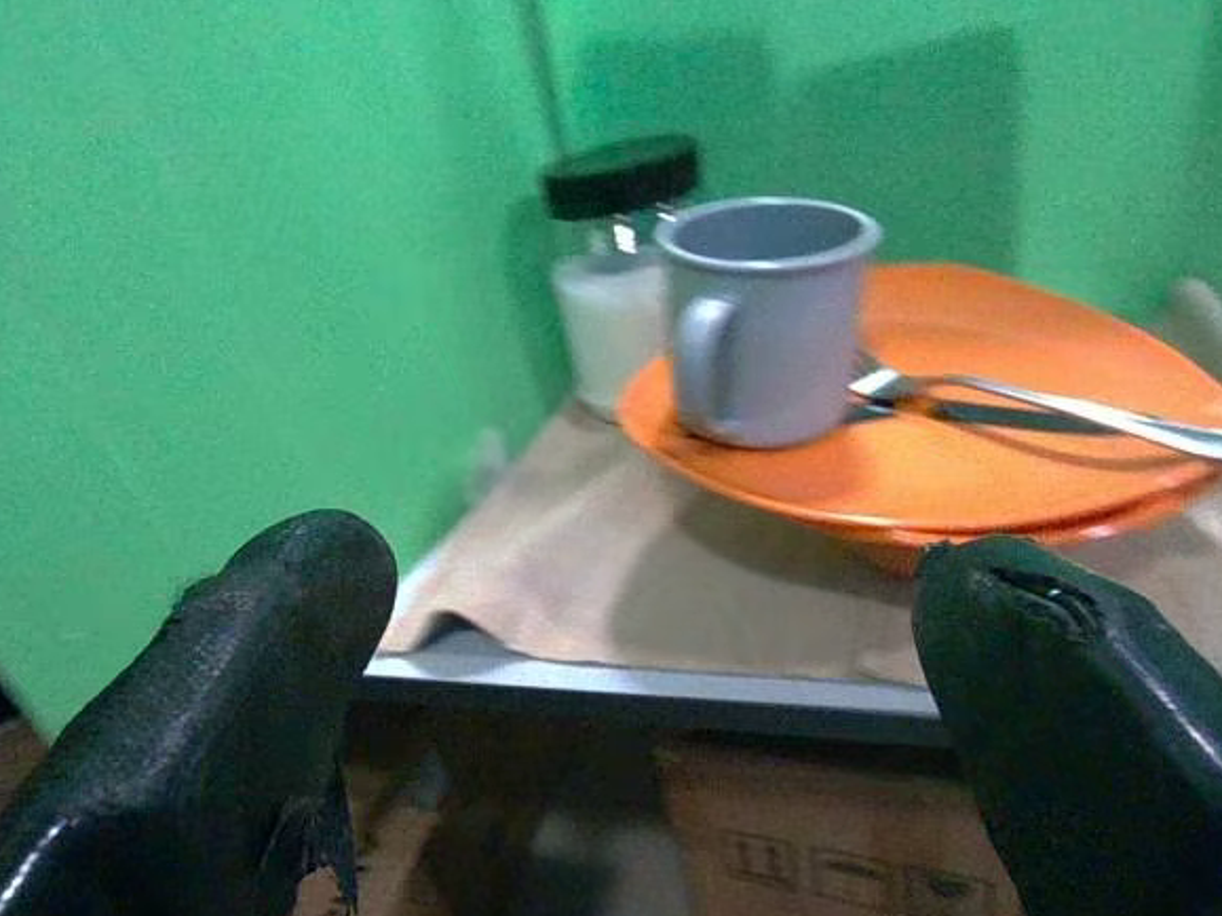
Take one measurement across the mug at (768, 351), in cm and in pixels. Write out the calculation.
Actual size ≈ 10.5 cm
Edge pixels: (768, 197), (768, 448)
Size in the image = 448 - 197 = 251 px
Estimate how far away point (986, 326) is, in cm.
39.8
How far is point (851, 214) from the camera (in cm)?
33.4
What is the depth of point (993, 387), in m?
0.346
